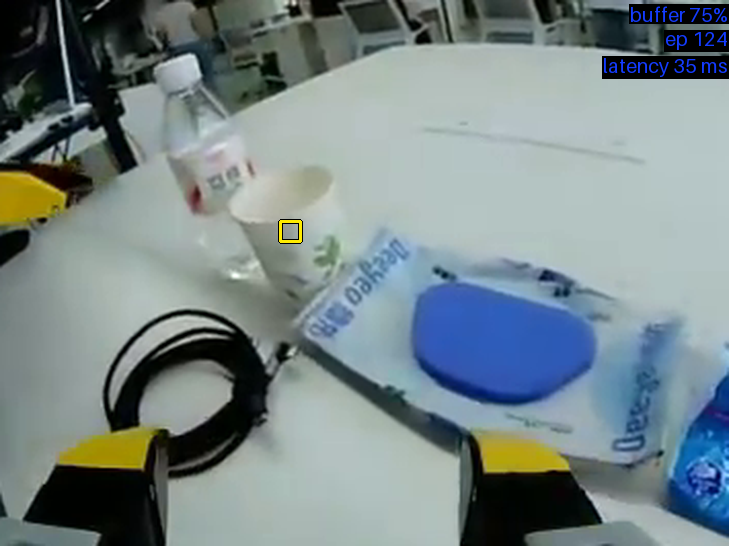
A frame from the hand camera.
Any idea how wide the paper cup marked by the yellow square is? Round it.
6 cm
